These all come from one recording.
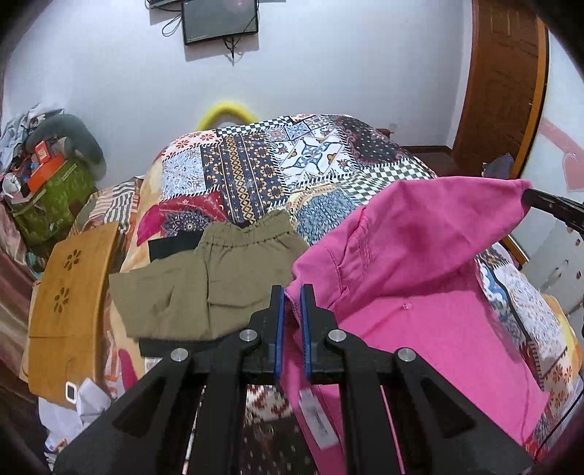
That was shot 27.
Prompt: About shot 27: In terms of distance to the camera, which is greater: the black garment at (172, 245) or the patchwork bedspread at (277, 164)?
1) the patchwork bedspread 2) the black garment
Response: 1

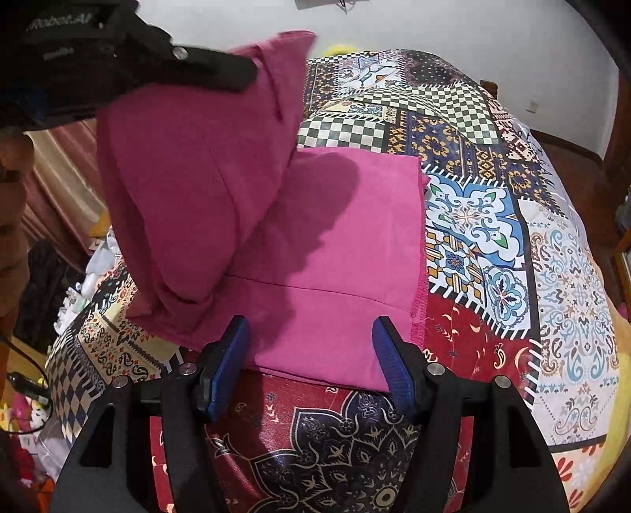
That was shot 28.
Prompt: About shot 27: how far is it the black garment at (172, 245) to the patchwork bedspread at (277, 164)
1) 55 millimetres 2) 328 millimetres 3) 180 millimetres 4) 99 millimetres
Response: 2

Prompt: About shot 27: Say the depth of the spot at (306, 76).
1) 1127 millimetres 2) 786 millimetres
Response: 1

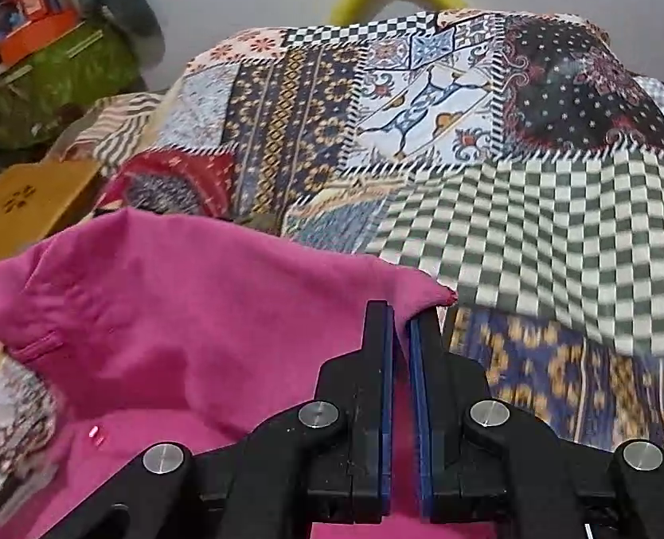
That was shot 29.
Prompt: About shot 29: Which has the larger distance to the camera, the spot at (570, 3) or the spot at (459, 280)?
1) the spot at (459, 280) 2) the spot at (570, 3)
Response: 2

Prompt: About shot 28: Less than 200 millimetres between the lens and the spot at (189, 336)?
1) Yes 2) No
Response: 1

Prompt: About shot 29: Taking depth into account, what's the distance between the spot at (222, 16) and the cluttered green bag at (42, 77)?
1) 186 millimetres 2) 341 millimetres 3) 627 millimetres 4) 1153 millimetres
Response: 3

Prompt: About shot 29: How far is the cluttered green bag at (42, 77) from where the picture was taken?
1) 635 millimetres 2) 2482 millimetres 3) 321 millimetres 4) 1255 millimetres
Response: 4

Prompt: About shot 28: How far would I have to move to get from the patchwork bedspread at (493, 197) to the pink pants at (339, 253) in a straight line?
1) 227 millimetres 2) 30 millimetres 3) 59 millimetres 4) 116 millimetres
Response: 1

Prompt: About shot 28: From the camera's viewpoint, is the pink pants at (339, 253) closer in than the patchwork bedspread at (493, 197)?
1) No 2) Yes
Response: 2

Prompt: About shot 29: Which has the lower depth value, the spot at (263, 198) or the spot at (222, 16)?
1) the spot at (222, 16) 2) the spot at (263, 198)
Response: 2

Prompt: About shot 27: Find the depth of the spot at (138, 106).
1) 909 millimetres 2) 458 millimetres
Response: 1

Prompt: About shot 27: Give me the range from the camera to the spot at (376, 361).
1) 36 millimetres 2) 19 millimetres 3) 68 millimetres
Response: 3

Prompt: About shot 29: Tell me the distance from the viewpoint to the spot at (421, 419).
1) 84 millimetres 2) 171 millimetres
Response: 1

